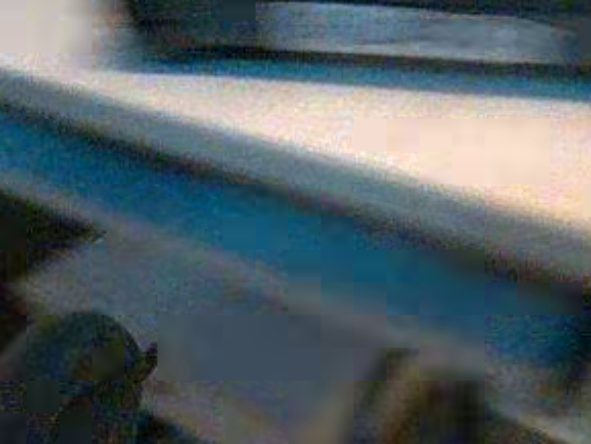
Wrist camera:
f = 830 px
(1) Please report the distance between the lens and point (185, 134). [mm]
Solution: 245 mm.
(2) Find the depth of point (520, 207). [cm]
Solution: 19 cm or so.
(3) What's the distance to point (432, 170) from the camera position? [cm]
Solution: Around 20 cm.
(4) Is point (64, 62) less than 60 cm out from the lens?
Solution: Yes.
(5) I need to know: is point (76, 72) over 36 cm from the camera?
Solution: No.
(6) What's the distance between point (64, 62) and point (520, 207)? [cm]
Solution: approx 16 cm
